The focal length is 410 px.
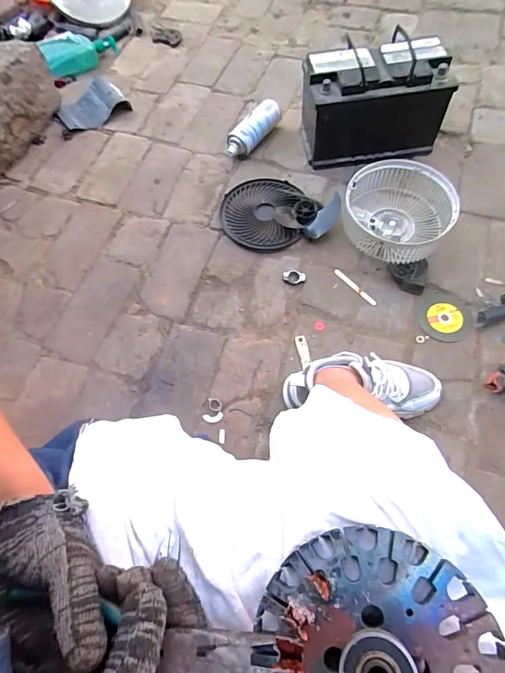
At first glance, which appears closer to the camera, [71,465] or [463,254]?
[71,465]

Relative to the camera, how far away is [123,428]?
38.1 centimetres

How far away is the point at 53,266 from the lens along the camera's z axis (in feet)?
3.06

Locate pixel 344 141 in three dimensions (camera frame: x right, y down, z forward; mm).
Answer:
(209, -443, 931)

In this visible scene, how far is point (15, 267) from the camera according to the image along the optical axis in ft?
3.06

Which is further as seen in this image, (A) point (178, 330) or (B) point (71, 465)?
(A) point (178, 330)

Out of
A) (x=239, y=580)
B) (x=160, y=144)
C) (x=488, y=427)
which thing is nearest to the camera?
(x=239, y=580)

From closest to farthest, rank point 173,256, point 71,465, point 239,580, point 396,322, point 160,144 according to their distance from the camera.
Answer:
point 239,580, point 71,465, point 396,322, point 173,256, point 160,144

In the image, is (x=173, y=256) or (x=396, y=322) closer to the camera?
(x=396, y=322)

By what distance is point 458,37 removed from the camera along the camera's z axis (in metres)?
1.14

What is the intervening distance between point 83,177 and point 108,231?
0.655 feet

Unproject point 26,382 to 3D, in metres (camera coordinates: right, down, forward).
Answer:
(-0.458, 0.093, 0.829)

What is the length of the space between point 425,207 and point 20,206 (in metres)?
0.95

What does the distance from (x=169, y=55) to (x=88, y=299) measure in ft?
2.82

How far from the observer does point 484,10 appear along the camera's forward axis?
3.779 feet

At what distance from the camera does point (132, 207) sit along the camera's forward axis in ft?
3.25

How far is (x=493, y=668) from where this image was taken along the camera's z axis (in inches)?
8.64

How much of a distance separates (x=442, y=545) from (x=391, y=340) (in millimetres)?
566

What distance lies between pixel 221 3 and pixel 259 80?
1.489 feet

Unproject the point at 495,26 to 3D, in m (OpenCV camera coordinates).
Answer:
(0.675, -0.863, 1.140)

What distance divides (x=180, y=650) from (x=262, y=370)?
566mm

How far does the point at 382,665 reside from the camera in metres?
0.21

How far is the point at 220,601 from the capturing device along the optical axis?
0.28 meters
